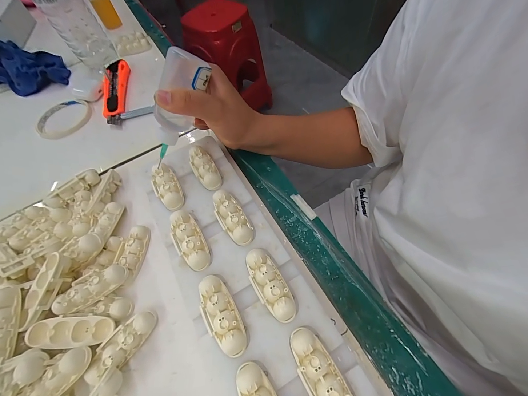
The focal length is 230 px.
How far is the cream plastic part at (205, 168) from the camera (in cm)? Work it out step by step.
Edge pixels: (192, 146), (216, 190)
Physical size ≈ 5.7 cm
Size in pixels = √((216 − 192)² + (190 − 146)²) = 50 px
Depth = focal length × physical size / size in pixels = 230 × 5.7 / 50 = 26.2 cm
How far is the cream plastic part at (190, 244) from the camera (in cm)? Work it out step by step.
Edge pixels: (174, 211), (203, 269)
Physical size ≈ 6.2 cm
Size in pixels = √((203 − 174)² + (269 − 211)²) = 65 px
Depth = focal length × physical size / size in pixels = 230 × 6.2 / 65 = 21.9 cm
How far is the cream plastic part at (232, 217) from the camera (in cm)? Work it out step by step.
Edge pixels: (216, 191), (248, 244)
Physical size ≈ 6.2 cm
Size in pixels = √((248 − 216)² + (244 − 191)²) = 62 px
Depth = focal length × physical size / size in pixels = 230 × 6.2 / 62 = 23.0 cm
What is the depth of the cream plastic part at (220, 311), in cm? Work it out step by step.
Edge pixels: (204, 277), (238, 356)
Physical size ≈ 7.0 cm
Size in pixels = √((238 − 204)² + (356 − 277)²) = 86 px
Depth = focal length × physical size / size in pixels = 230 × 7.0 / 86 = 18.7 cm
